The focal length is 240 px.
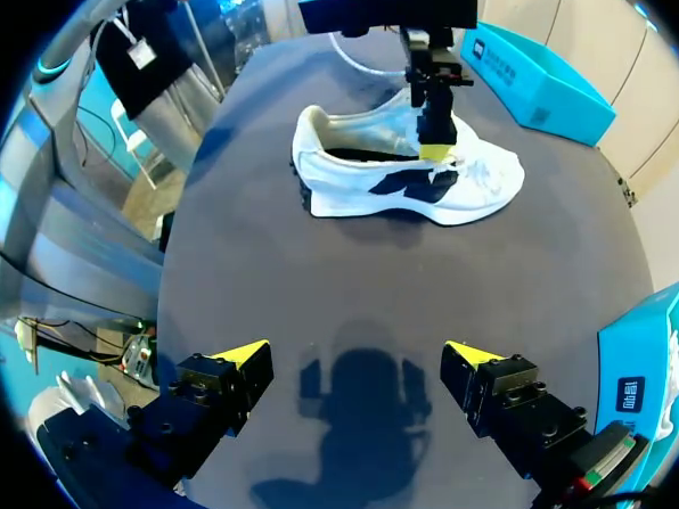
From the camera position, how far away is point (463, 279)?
0.800 feet

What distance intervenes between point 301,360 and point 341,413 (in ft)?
0.234

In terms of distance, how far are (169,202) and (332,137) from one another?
170.2cm

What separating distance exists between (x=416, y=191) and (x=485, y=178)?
8.5cm

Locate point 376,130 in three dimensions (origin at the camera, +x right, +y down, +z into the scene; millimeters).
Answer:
(40, -141, 244)

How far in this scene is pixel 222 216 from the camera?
31.2cm

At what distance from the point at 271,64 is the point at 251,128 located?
329 millimetres

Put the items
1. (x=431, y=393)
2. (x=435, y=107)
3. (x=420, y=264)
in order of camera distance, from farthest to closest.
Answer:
(x=420, y=264) > (x=431, y=393) > (x=435, y=107)

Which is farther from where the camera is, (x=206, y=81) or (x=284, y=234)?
(x=206, y=81)

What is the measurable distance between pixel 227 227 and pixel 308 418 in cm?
26.0

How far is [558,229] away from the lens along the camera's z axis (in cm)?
24.6

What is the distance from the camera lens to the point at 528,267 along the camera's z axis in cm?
23.6

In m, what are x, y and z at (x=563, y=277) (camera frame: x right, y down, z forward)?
(0.307, 0.030, 0.222)

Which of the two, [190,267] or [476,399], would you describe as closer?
[476,399]

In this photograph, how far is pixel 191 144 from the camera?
87.9 cm

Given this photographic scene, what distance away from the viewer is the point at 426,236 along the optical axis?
0.876 ft

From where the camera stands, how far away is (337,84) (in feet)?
1.341

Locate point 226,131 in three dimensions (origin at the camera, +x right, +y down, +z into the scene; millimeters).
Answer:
(-228, -242, 392)

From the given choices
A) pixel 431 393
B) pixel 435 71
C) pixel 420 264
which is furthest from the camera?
pixel 420 264

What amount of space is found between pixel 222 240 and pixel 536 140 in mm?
579

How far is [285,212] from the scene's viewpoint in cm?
30.1

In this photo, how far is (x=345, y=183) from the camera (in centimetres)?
22.9

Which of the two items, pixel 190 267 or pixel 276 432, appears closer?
pixel 276 432
